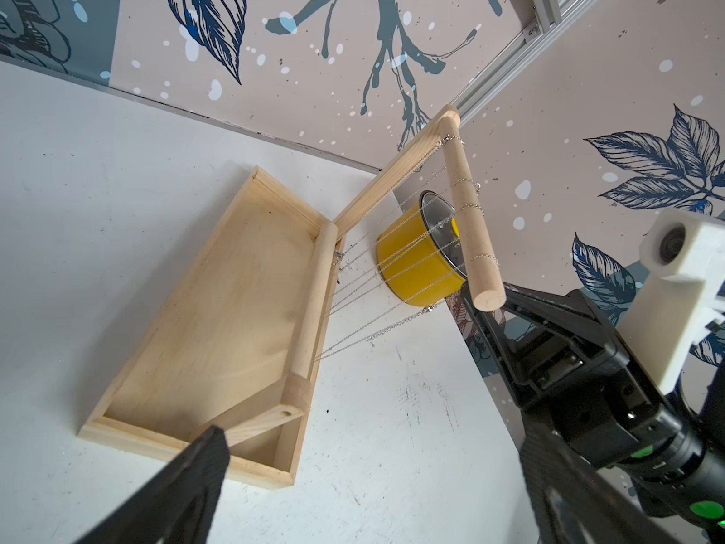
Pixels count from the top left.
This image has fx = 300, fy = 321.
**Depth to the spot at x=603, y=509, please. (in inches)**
2.5

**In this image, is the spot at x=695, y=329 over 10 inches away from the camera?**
no

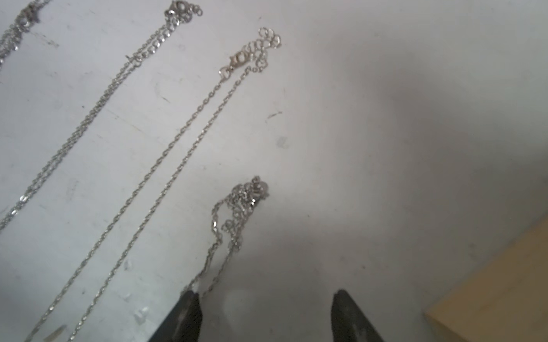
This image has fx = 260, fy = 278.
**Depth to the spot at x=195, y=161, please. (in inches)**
4.2

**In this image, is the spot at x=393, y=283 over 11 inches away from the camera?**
no

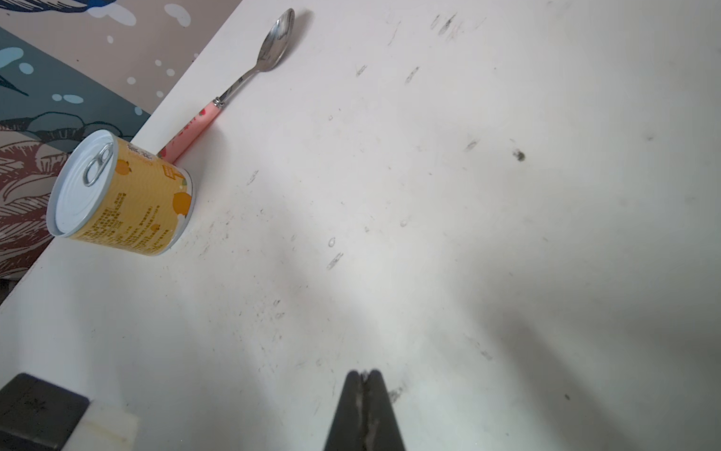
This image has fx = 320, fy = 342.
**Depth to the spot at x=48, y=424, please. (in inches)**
4.2

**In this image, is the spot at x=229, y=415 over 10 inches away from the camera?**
no

